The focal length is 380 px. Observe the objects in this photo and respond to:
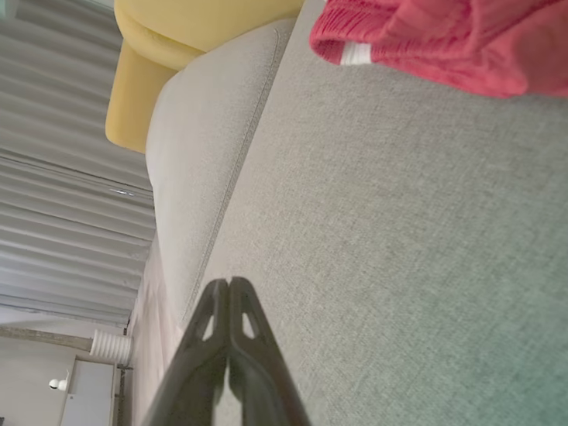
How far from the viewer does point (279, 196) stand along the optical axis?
0.28 meters

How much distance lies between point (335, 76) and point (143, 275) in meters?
3.79

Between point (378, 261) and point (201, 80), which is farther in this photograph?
point (201, 80)

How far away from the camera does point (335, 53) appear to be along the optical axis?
0.643 feet

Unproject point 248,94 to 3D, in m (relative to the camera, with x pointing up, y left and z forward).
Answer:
(0.174, 0.054, 0.586)

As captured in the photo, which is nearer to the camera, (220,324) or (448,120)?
(220,324)

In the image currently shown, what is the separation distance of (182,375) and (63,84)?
12.257 feet

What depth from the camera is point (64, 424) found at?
214.1 cm

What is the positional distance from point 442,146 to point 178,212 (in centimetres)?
62.1

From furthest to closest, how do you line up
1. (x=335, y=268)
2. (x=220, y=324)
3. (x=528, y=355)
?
(x=335, y=268)
(x=528, y=355)
(x=220, y=324)

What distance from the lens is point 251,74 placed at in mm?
592

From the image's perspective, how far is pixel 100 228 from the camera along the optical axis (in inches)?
140.04

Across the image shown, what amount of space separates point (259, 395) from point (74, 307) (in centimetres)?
434.7

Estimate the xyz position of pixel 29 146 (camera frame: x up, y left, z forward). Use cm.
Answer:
(60.2, 222.5, 314.7)

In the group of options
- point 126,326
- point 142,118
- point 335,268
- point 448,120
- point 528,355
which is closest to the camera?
point 528,355

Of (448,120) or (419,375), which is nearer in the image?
(419,375)

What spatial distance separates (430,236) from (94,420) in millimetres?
2859

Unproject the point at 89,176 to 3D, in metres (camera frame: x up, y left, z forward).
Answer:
(0.354, 1.796, 3.386)

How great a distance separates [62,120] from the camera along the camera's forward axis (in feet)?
10.45

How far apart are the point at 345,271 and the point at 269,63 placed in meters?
0.45

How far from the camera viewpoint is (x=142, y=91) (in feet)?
8.45

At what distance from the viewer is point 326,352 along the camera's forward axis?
18.3 centimetres

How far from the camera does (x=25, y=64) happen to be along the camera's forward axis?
2.98m
